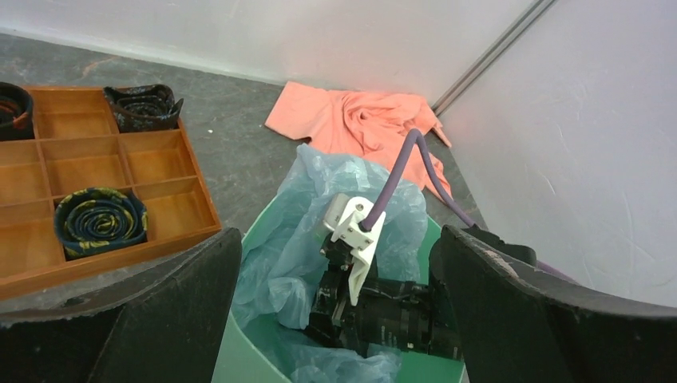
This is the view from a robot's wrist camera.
(1) What's the distance to the spot at pixel (x=265, y=321) from the camera position, in inches?
Solution: 12.7
(2) How long would a straight line from the spot at pixel (x=120, y=32) to the spot at pixel (x=116, y=94) be, in inches?
Solution: 7.2
(3) Judging by depth only, is the spot at pixel (x=571, y=43) nearer to the viewer than the spot at pixel (x=499, y=337)?
Solution: no
(4) depth from camera for the spot at pixel (x=120, y=32)
(in inches)
Solution: 23.1
(5) Estimate the distance between the camera and the spot at pixel (x=116, y=94). (in inches)
Solution: 19.0
(6) Tell me the distance between the spot at pixel (x=571, y=43) and the spot at pixel (x=298, y=113). (in inches)
Solution: 23.9
